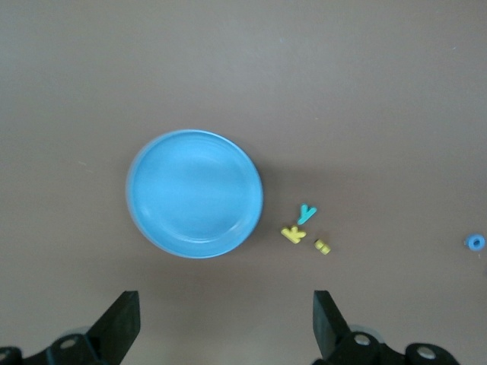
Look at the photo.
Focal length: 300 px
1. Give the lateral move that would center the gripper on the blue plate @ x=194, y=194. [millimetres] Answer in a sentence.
The off-center distance of the blue plate @ x=194, y=194 from the gripper centerline is 69mm to the left.
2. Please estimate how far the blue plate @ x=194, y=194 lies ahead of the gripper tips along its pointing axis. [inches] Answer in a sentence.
In the gripper's forward direction, the gap from the tips to the blue plate @ x=194, y=194 measures 11.5in.
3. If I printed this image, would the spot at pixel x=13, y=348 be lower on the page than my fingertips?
Yes.
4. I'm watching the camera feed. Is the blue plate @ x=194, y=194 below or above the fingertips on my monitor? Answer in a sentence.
The blue plate @ x=194, y=194 appears above the fingertips in the shot.
